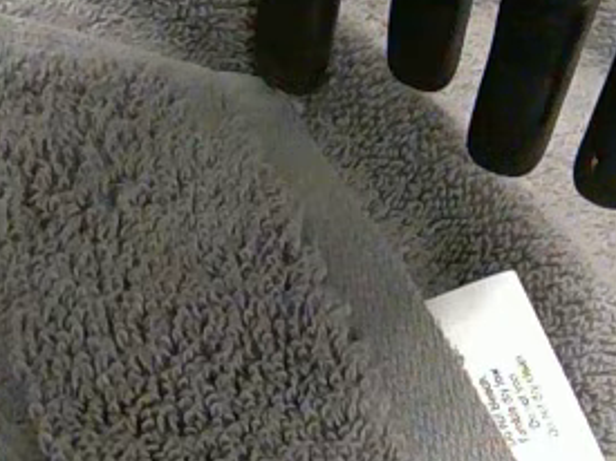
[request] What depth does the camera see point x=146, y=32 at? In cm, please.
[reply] 15.9 centimeters
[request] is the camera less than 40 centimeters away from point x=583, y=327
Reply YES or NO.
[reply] YES
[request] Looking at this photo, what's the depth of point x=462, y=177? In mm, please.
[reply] 179 millimeters
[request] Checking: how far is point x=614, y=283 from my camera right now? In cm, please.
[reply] 19.9 centimeters
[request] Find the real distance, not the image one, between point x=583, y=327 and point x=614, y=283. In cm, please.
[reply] 2.2 centimeters
